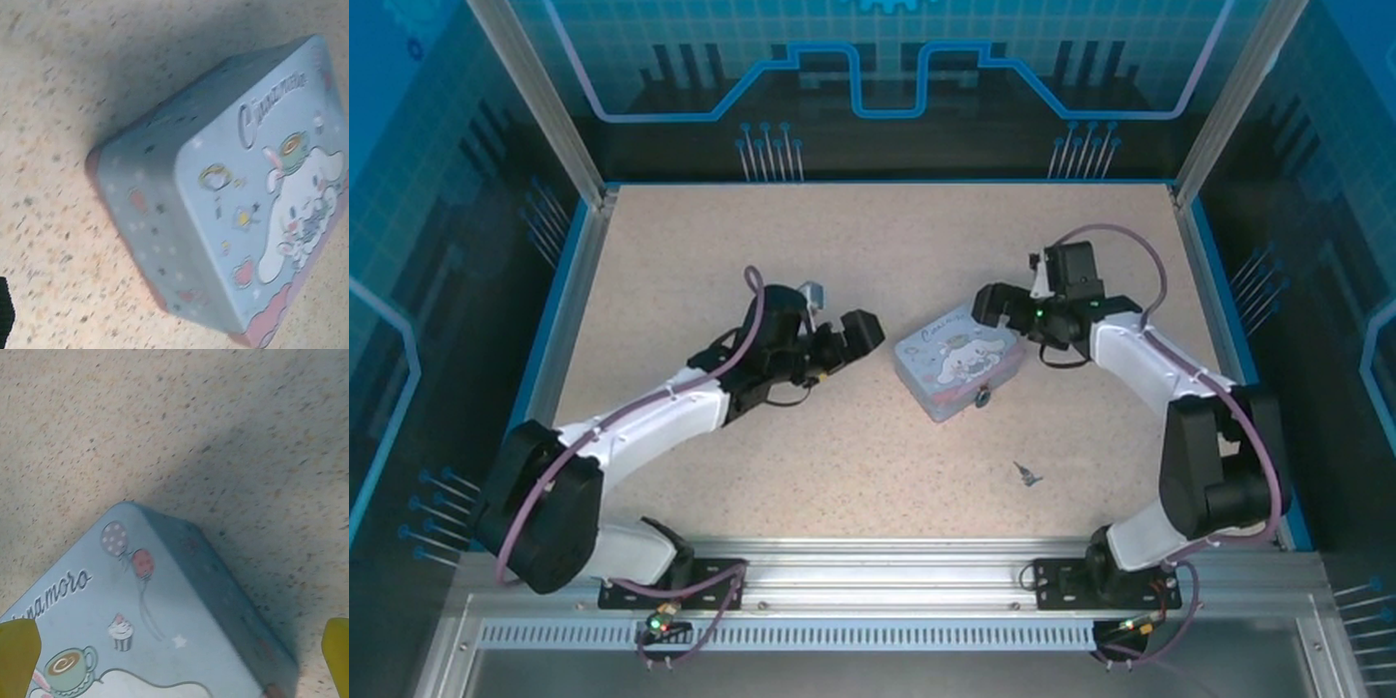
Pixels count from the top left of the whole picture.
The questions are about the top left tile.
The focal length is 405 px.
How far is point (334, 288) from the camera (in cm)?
45.4
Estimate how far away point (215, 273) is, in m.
0.19
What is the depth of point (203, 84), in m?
0.27
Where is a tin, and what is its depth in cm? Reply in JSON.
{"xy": [232, 194], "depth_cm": 20.2}
